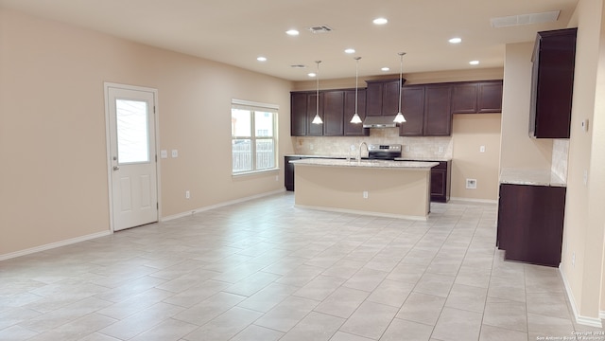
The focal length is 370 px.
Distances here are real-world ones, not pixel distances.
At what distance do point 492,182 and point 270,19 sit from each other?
18.8ft

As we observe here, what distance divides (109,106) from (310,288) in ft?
12.5

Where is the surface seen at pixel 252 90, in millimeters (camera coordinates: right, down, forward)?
(-1070, -1723, 8086)

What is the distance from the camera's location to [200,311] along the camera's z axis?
294 cm

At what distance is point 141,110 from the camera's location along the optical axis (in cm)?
569

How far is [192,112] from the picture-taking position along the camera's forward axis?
21.6ft

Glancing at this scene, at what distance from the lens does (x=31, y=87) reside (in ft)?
14.2

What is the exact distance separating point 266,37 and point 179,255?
311cm

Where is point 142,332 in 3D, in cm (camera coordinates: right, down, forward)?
(-112, 113, 263)

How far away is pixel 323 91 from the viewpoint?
9211mm

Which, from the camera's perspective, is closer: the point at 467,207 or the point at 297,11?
the point at 297,11

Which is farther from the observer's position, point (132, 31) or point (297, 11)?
point (132, 31)

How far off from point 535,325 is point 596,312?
447mm

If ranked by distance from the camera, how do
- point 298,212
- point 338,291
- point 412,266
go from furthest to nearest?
point 298,212
point 412,266
point 338,291

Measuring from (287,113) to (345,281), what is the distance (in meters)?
6.47

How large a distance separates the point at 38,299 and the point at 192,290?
125 centimetres

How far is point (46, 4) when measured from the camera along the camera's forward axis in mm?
3926

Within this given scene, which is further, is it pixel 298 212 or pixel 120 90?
pixel 298 212

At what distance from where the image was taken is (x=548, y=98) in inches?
143

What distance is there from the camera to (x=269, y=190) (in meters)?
8.89

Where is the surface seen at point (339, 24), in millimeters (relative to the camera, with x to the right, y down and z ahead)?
(457, -1788, 4590)

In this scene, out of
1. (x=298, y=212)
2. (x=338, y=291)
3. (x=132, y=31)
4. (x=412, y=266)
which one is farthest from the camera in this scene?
(x=298, y=212)

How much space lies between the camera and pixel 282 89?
9.21 metres
